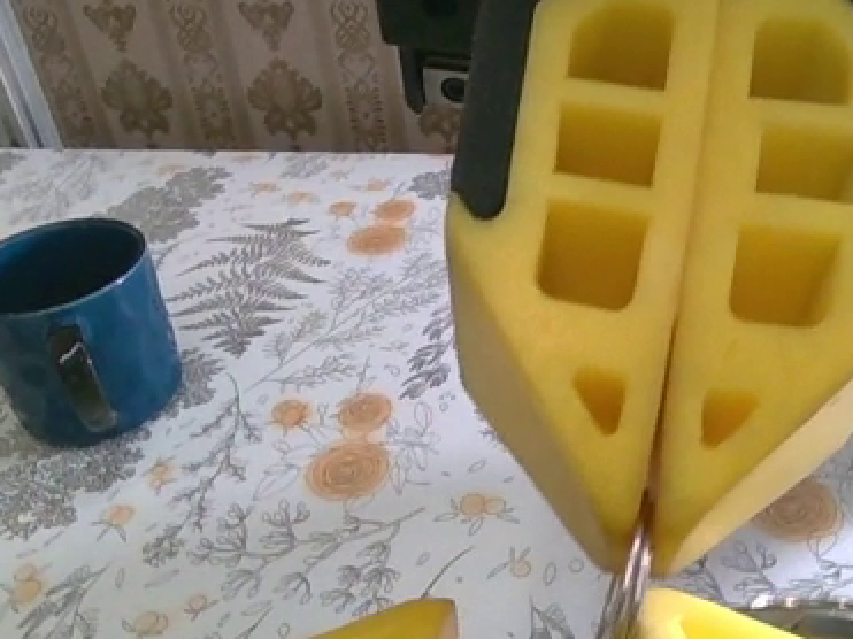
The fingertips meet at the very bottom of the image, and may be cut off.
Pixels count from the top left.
the dark blue mug sideways distance from gripper: Left: 20.0 centimeters
approach-axis distance from the fingertips to the dark blue mug: 28.9 centimeters
